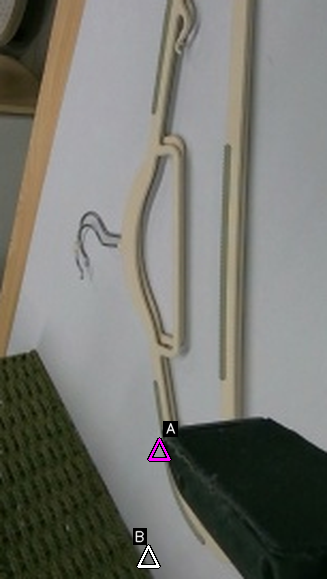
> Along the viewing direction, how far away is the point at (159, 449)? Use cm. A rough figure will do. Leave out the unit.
39
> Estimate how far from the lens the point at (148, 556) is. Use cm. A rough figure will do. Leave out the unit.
43
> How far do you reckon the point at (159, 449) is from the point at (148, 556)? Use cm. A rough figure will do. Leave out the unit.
11
